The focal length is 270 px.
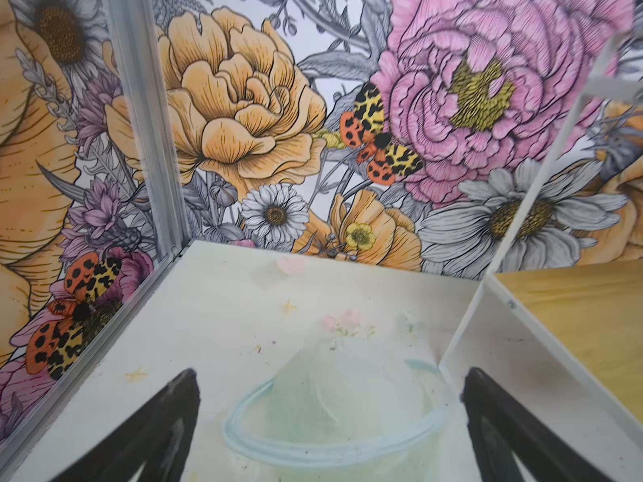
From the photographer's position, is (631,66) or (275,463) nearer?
(275,463)

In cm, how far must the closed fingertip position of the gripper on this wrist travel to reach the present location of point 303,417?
25.1

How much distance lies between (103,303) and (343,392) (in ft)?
1.18

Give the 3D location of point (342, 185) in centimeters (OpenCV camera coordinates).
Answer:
(3.7, -9.2, 47.5)

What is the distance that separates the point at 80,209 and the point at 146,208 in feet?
0.41

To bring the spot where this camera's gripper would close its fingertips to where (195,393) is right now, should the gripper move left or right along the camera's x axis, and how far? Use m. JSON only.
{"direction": "left", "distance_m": 0.046}

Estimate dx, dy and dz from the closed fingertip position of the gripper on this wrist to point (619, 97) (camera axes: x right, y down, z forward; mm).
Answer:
(188, -134, 67)

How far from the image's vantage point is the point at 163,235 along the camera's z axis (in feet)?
1.69

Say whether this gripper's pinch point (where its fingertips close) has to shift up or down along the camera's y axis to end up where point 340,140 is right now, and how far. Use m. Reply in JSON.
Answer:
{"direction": "up", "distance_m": 0.201}

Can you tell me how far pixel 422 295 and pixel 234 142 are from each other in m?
0.41

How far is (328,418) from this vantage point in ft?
1.01

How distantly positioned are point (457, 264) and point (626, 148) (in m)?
0.30

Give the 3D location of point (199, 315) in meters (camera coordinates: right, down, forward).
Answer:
(-0.172, 0.098, 0.397)

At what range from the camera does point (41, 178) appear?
0.967ft

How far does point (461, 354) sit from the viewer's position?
39.1 centimetres

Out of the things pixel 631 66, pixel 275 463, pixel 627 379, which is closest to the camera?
pixel 627 379

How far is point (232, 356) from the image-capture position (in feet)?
1.16

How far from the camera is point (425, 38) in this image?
35.5 centimetres

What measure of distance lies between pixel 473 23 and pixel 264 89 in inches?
11.79

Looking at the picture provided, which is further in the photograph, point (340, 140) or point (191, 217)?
point (191, 217)

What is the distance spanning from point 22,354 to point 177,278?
0.573 feet

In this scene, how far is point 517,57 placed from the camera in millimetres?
355

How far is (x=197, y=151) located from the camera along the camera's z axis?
0.47 meters

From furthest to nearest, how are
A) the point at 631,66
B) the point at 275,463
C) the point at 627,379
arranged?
1. the point at 631,66
2. the point at 275,463
3. the point at 627,379

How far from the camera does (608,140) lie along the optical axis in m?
0.40

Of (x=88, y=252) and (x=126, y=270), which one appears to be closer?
(x=88, y=252)

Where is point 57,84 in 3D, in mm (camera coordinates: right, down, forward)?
(-279, -155, 294)
